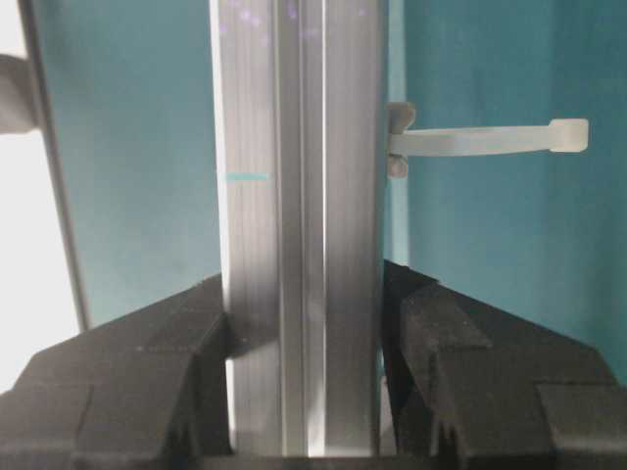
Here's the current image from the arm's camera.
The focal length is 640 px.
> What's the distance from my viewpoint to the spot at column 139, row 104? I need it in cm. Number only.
46.7
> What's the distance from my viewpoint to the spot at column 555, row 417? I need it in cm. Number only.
7.8
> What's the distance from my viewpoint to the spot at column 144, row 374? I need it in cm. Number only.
8.4
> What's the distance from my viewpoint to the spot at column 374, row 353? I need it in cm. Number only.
11.3
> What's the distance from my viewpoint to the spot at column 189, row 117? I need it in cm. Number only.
46.3
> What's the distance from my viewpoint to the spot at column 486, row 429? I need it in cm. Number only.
7.7
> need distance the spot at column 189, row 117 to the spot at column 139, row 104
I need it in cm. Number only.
3.9
